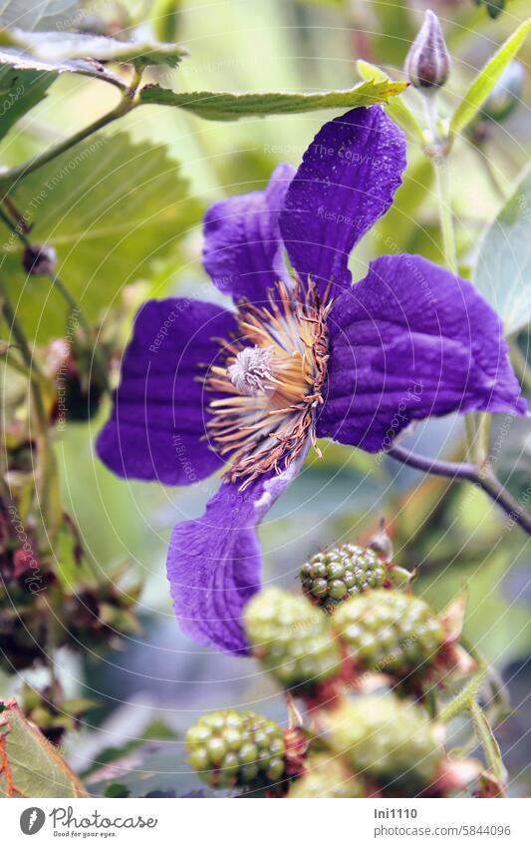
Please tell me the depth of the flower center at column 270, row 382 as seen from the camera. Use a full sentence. Measured from the camera, the flower center at column 270, row 382 is 0.229m away.
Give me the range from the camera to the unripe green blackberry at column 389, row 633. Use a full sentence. The camera is separated from the unripe green blackberry at column 389, row 633 by 0.199m.
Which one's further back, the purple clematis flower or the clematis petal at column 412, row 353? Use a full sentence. Measured from the camera, the farther of the purple clematis flower and the clematis petal at column 412, row 353 is the purple clematis flower.
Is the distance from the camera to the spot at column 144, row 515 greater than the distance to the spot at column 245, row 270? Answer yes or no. Yes.
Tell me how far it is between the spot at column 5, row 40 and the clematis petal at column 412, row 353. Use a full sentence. The direct distance between the spot at column 5, row 40 and the clematis petal at column 412, row 353 works out to 0.080m.
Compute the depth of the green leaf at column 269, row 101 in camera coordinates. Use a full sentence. The green leaf at column 269, row 101 sits 0.208m from the camera.
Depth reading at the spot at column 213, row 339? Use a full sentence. The depth of the spot at column 213, row 339 is 0.239m.
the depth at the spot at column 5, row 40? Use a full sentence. The distance between the lens and the spot at column 5, row 40 is 0.216m.
